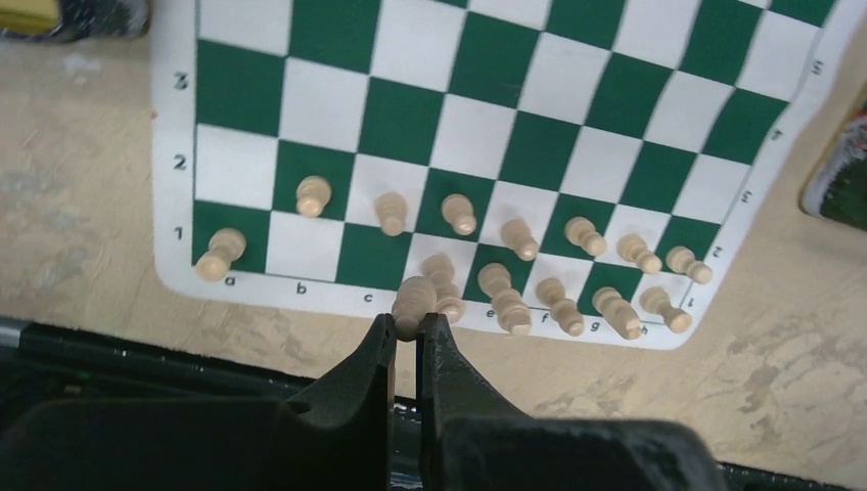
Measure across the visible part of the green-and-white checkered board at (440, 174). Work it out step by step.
Physical span ≈ 33.9 cm
Edges: (153, 174), (775, 174)
Span in pixels = 775 − 153 = 622 px
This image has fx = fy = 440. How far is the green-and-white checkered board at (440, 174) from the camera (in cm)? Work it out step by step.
Depth = focal length × physical span ÷ span in pixels = 440 × 33.9 ÷ 622 = 24.0 cm
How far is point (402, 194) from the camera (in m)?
0.230
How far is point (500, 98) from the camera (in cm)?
21.6
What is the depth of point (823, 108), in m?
0.247
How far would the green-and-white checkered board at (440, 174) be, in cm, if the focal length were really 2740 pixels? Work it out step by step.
Depth = focal length × physical span ÷ span in pixels = 2740 × 33.9 ÷ 622 = 149.3 cm
